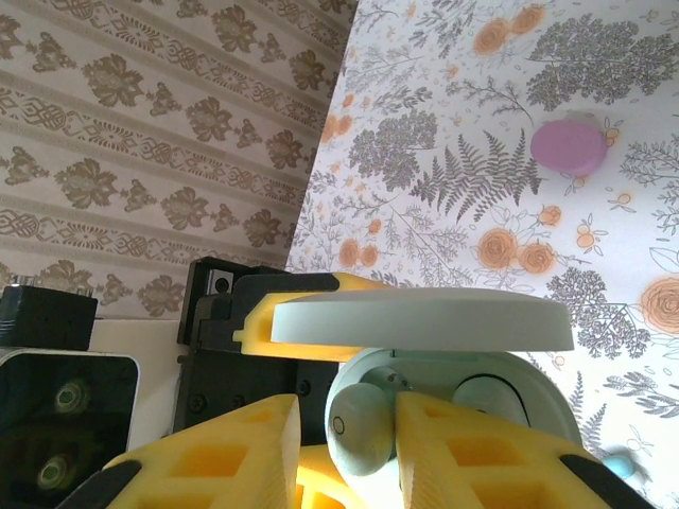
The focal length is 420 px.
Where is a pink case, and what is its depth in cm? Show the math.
Pixel: (570, 144)
Endpoints: (535, 133), (606, 155)
Size in the image = sqrt((606 - 535)^2 + (155 - 133)^2) = 74 px
Actual size ≈ 6.0 cm
Distance from the camera = focal length * actual size / size in the image = 420 * 6.0 / 74 = 34.1 cm
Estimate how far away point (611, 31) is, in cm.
35.7
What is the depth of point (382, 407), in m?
0.09
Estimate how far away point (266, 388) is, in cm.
15.1
